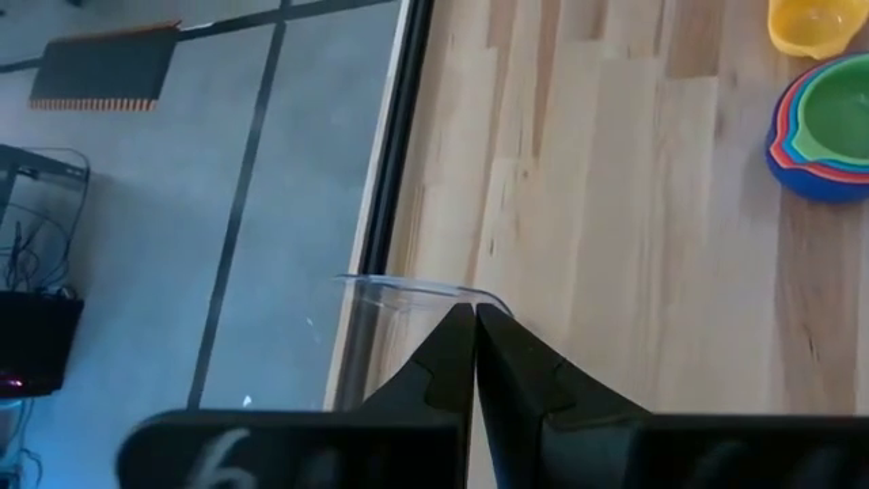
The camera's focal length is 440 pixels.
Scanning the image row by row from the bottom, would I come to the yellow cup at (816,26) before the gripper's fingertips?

No.

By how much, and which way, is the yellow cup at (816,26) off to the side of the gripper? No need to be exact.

Relative to the jaws, the side-to-side position of the yellow cup at (816,26) is 26 cm right.

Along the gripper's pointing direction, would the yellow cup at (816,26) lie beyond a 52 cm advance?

no

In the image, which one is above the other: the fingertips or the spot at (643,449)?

In the image, the fingertips are above the spot at (643,449).

